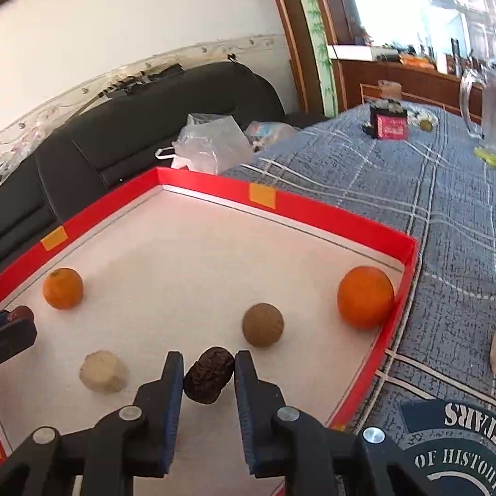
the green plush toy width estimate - Not in view
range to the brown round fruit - 5.3 inches
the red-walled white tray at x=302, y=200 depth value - 7.3 inches
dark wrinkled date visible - Yes
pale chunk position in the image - x=104, y=372
